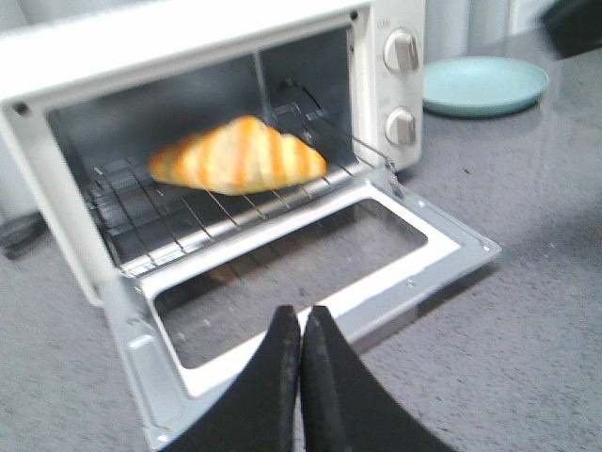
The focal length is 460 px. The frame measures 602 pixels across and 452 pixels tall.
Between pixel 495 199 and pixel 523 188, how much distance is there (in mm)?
35

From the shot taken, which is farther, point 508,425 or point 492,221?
point 492,221

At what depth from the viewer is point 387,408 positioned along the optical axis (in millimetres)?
71

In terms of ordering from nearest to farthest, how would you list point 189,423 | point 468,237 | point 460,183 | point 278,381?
point 278,381 → point 189,423 → point 468,237 → point 460,183

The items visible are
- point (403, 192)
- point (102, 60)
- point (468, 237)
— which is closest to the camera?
point (102, 60)

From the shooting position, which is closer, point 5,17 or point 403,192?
point 403,192

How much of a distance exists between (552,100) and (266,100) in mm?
395

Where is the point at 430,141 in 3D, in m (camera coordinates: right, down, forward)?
(0.166, -0.084, 0.598)

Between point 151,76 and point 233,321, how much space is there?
0.201 metres

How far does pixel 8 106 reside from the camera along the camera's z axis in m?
0.284

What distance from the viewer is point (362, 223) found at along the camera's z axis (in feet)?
1.539

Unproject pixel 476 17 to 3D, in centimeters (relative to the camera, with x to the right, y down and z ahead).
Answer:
(31.7, -34.4, 84.9)

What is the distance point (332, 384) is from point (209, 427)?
2.2cm

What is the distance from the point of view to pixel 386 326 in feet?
1.106

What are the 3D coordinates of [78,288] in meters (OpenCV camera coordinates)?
(-0.215, 0.078, 0.451)

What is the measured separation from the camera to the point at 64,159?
1.065 ft

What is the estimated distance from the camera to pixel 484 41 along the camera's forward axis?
882mm

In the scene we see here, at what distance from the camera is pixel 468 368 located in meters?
0.320

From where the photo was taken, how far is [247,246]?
40.8cm

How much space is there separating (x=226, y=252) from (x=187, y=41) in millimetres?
174

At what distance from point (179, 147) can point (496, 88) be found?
0.503 m

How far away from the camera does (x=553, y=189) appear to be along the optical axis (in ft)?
1.562

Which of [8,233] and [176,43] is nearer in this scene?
[176,43]
